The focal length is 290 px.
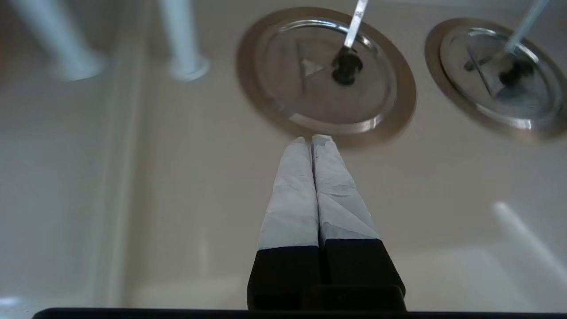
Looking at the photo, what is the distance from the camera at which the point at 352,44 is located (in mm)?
547

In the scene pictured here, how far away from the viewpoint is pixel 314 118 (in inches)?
18.42

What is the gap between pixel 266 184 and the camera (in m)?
0.42

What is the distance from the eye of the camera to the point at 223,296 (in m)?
0.36

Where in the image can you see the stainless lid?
(309, 97)

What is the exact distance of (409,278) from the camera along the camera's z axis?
392 mm
